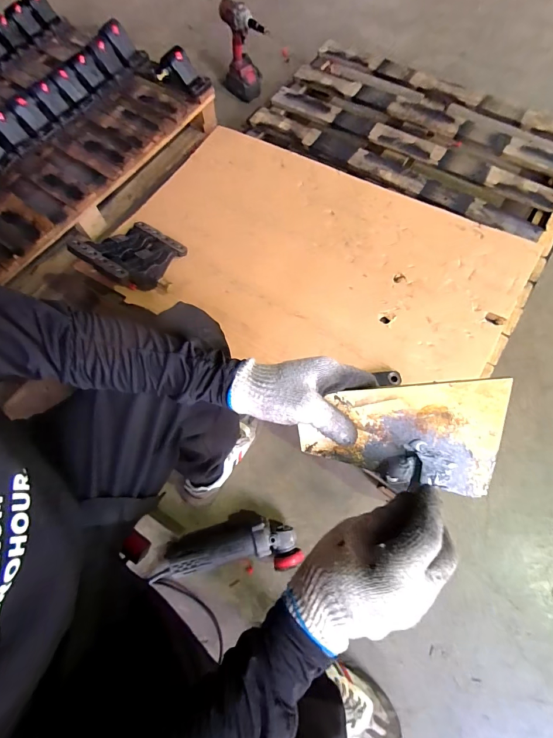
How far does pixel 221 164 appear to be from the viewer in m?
0.99

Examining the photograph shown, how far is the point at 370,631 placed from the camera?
0.28 metres

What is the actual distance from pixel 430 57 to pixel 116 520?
1.73 meters

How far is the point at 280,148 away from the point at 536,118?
0.74m

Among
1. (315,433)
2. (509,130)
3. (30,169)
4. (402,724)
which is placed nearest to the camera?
(315,433)

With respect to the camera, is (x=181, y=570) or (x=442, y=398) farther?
(x=181, y=570)

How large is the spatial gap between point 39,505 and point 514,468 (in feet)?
2.91

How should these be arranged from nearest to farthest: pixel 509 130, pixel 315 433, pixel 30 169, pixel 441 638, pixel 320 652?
pixel 320 652
pixel 315 433
pixel 441 638
pixel 509 130
pixel 30 169

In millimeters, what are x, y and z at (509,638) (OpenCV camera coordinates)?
(437, 505, 653)

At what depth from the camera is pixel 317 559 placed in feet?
0.97

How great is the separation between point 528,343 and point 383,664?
786 mm

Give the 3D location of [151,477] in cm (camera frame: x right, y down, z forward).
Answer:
(-17.1, 14.8, 47.3)

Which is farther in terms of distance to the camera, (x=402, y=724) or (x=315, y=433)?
(x=402, y=724)

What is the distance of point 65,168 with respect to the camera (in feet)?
3.79

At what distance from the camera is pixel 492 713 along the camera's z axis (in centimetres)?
60.9

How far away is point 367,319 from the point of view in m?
0.78

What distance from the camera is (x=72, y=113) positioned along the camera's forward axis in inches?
42.92

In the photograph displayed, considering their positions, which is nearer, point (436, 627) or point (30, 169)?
point (436, 627)

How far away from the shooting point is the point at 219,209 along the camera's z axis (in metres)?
0.93

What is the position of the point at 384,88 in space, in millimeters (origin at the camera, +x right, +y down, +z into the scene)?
(342, -892, 1071)

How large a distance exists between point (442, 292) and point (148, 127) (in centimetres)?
102.1

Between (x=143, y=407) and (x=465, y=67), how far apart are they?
1678 mm

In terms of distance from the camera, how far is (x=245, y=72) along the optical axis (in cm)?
117.6
